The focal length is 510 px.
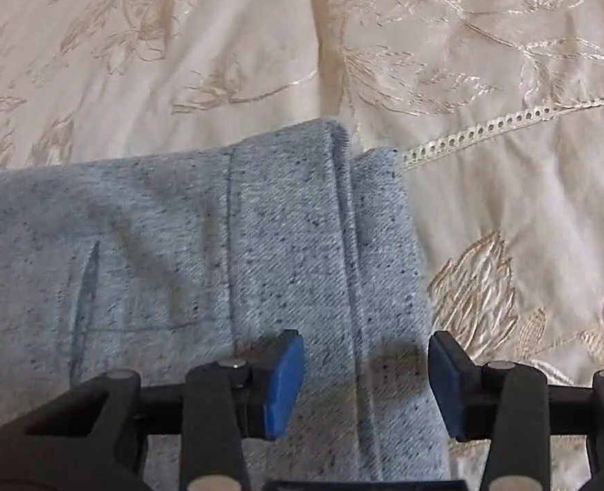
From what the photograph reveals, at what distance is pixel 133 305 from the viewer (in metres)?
0.188

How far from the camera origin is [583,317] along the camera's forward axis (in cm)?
15.2

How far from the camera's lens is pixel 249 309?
6.60 inches

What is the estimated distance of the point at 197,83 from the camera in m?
0.275

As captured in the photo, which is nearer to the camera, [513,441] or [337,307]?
[513,441]

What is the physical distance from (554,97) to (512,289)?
93 mm

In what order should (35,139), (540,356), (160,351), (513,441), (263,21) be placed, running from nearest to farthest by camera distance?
(513,441) → (540,356) → (160,351) → (263,21) → (35,139)

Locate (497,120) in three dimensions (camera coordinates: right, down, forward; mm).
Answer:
(82, -53, 201)

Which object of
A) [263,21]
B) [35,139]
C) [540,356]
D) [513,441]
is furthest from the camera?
[35,139]

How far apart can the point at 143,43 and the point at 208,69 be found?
7.4cm

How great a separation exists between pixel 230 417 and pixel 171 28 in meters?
0.296

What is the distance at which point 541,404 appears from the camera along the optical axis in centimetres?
7.5

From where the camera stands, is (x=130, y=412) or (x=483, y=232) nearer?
(x=130, y=412)

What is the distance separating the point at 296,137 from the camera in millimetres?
188

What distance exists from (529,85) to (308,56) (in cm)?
11.4

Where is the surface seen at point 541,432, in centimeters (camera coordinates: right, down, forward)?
(3.5, 2.9, 6.7)

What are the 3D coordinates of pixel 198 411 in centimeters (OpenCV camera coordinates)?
(-1.7, 2.7, 7.9)

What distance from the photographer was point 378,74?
23.2 centimetres

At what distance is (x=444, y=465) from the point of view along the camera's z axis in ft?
0.457

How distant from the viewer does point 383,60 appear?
234mm

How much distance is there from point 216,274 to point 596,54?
0.635 feet

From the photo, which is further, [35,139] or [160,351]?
[35,139]

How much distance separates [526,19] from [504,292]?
0.470 ft
